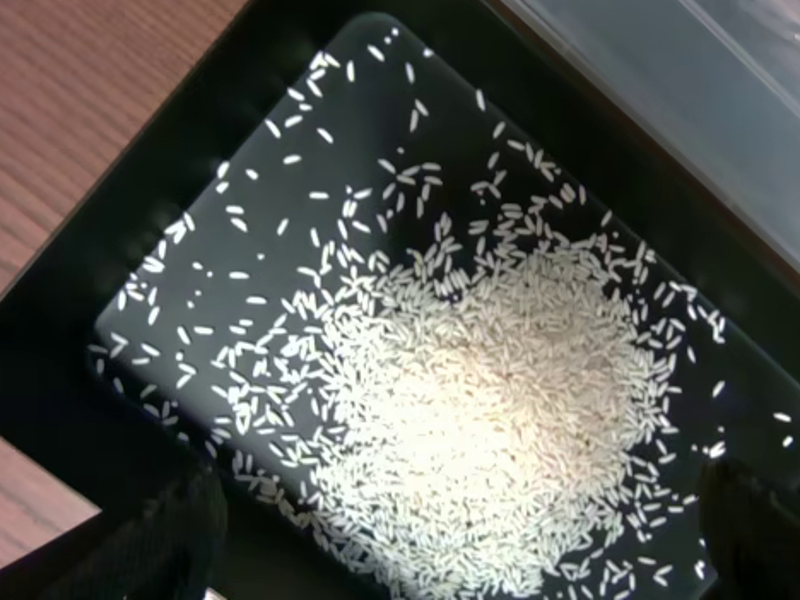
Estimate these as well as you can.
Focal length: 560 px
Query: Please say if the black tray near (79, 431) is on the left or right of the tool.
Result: Left
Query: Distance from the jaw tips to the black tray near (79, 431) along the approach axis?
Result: ~0.073 m
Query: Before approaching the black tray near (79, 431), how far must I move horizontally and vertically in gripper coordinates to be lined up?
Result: 0.125 m to the left and 0.050 m down
